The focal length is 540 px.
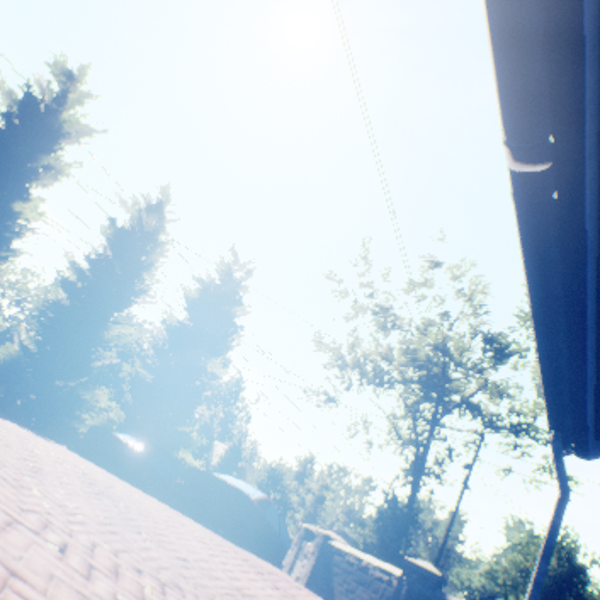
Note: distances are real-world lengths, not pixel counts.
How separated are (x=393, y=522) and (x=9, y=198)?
81.5 ft

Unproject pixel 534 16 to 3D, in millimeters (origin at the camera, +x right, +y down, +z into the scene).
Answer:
(1032, -1297, 2776)

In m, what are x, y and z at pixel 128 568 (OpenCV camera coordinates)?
(-1.26, 1.95, 3.71)

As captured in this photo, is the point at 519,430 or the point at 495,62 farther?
the point at 519,430

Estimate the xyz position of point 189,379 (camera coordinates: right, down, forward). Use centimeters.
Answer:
(-497, 351, 2310)

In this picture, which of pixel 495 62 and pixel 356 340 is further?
pixel 356 340

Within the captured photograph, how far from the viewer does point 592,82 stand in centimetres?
310

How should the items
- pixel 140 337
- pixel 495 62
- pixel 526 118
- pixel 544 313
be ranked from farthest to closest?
1. pixel 140 337
2. pixel 544 313
3. pixel 526 118
4. pixel 495 62

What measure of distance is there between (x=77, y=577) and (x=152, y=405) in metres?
19.3

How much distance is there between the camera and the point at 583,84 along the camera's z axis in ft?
9.68

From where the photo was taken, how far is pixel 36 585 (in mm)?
2384

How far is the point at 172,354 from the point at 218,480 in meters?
13.1

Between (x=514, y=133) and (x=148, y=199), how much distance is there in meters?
18.3

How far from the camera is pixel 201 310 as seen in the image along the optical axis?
78.2 feet

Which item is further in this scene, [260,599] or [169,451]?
[169,451]

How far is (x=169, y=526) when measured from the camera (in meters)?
6.46

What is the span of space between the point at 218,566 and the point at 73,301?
14882mm

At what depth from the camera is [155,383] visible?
21414 millimetres

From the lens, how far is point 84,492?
5.46 meters

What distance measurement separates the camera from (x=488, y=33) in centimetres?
291

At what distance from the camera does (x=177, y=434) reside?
2087cm

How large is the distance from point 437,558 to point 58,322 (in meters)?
22.5

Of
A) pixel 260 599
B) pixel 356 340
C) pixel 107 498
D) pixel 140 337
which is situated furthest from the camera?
pixel 140 337
